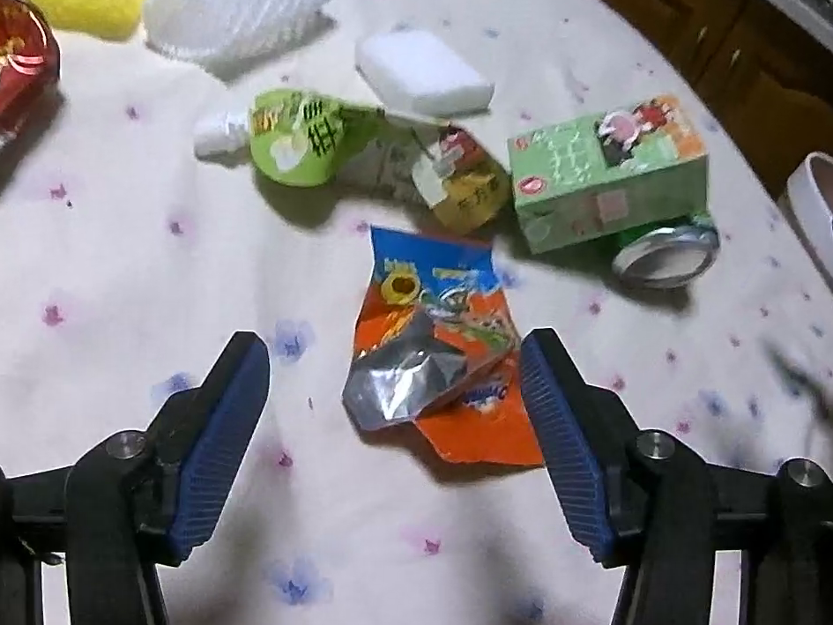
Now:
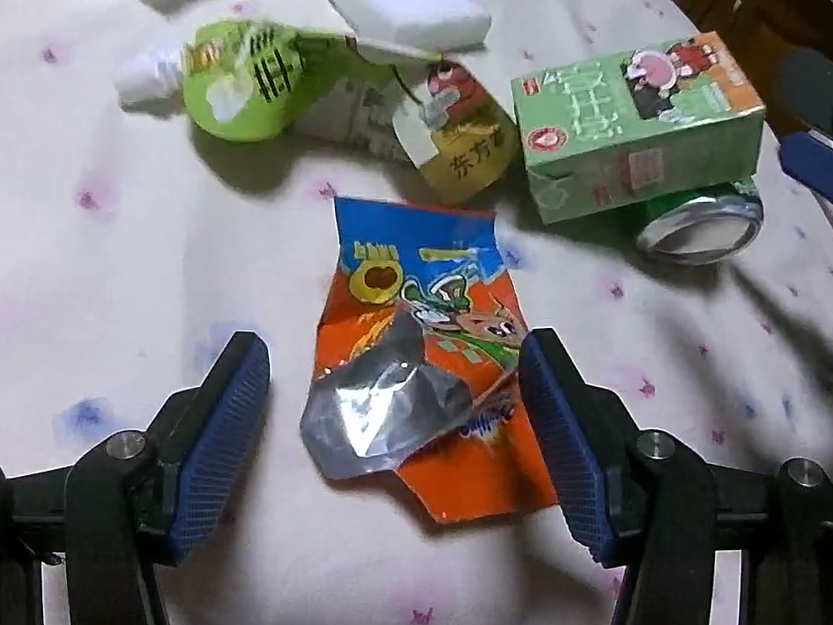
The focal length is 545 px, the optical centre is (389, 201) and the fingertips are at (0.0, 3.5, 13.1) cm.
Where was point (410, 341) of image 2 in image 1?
[424, 336]
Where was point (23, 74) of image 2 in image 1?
[112, 126]
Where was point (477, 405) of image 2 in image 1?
[474, 373]
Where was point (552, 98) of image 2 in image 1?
[538, 152]
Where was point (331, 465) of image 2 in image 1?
[365, 420]
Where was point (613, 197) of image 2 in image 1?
[586, 230]
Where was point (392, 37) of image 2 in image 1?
[410, 106]
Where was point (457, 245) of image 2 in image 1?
[462, 267]
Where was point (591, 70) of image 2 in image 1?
[570, 129]
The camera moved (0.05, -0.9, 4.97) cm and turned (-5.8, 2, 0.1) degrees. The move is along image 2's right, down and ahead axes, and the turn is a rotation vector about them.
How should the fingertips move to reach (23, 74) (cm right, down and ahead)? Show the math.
Match in image 1: (112, 126)
Lens distortion: too large to triangulate
Depth ~ 16.1 cm
Right of the camera ~ -13.3 cm
Down from the camera ~ -4.6 cm
From the fingertips = (right, down, depth) - fingertips = (-13.3, -4.6, 16.1) - (0.0, 3.5, 13.1) = (-13.3, -8.1, 3.0) cm
Between the fingers? no
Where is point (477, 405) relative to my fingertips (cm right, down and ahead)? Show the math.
Match in image 1: (474, 373)
Lens distortion: small
Corrected for the turn = (474, 373) rotated by (5.8, -2, -0.1) degrees = (453, 313)
Parallax in y = 313 - 405 = -92 px
Pixels from centre = 313 - 201 = 112 px
Depth = (focal length * move down - pixels from centre * move ahead) / parallax = (545 * (-0.9) - 112 * 4.97) / (-92) = (-490.5 - 556.64) / (-92) = -1047.14 / (-92) = 11.4 cm
Right of the camera ~ 2.0 cm
Down from the camera ~ 4.5 cm
From the fingertips = (right, down, depth) - fingertips = (2.0, 4.5, 11.4) - (0.0, 3.5, 13.1) = (2.0, 1.0, -1.7) cm
Between the fingers? yes
